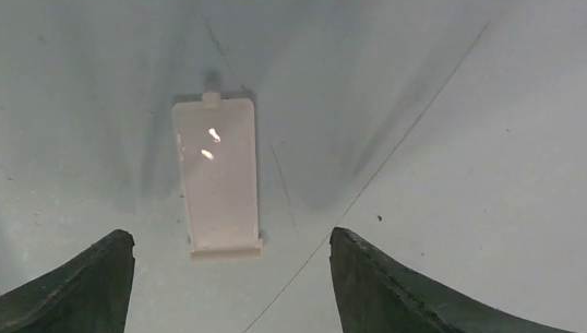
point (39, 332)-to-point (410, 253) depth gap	0.112 m.
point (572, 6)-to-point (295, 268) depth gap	0.043 m.
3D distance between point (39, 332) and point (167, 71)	0.078 m.
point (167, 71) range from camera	0.128 m.
